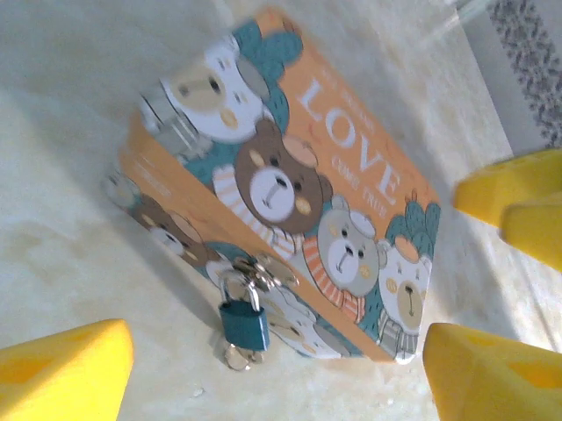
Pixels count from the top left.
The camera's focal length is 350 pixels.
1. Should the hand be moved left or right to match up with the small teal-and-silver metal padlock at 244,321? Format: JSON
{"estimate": "left"}
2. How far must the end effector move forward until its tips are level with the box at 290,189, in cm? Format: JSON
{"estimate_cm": 7.7}
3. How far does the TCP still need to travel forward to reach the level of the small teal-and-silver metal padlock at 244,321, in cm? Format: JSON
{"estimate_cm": 6.4}
